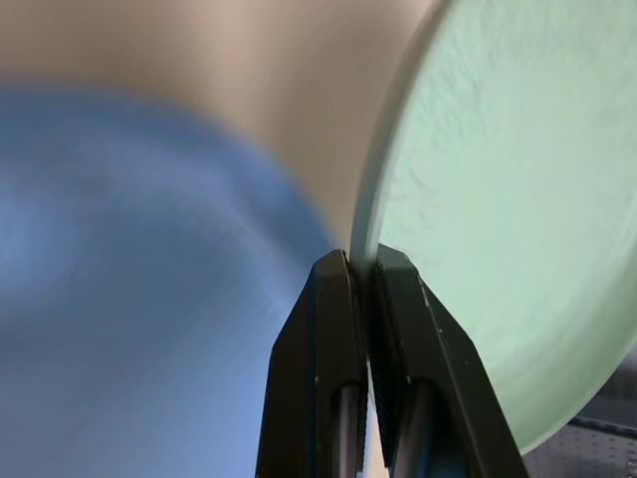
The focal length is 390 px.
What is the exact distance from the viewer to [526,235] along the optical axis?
0.453 ft

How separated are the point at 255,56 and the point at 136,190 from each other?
0.238 ft

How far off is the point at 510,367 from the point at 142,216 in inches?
5.70

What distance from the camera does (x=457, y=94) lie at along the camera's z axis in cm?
10.3

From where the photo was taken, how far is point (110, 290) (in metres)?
0.110

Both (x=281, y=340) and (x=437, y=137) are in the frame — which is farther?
(x=437, y=137)

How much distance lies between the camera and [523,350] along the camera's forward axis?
0.515 feet

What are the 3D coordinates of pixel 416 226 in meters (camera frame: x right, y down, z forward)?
(0.029, -0.003, 0.109)

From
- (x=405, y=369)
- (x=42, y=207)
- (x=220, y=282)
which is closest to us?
(x=405, y=369)

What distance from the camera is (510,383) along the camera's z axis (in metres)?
0.153

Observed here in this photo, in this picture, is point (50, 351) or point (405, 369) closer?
point (405, 369)

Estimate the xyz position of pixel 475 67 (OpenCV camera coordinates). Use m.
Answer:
(0.043, -0.045, 0.102)

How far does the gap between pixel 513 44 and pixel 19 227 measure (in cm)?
13.7

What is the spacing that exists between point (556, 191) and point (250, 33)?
4.98 inches

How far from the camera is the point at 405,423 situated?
0.063 metres

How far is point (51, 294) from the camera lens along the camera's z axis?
0.101 meters

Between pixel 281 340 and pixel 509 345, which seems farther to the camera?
pixel 509 345

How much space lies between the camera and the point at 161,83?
0.127 meters

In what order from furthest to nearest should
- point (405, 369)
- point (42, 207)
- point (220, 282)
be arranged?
1. point (220, 282)
2. point (42, 207)
3. point (405, 369)

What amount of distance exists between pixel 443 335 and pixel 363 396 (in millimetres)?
18

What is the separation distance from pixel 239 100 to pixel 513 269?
11.8 cm

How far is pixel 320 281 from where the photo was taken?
0.075 metres

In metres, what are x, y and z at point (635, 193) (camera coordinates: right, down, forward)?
(0.133, -0.019, 0.161)
